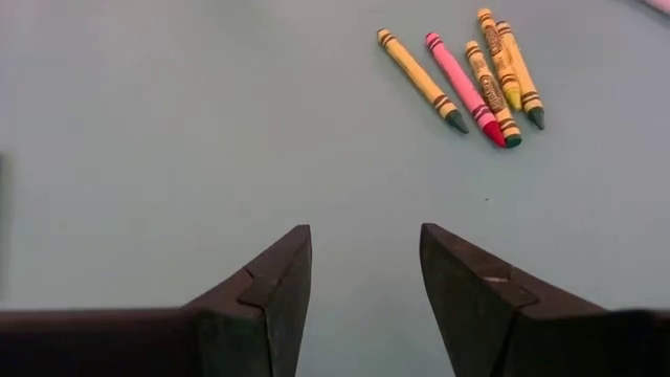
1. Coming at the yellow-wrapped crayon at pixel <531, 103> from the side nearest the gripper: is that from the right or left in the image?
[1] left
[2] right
[1] left
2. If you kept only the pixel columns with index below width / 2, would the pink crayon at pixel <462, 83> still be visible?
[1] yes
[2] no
[2] no
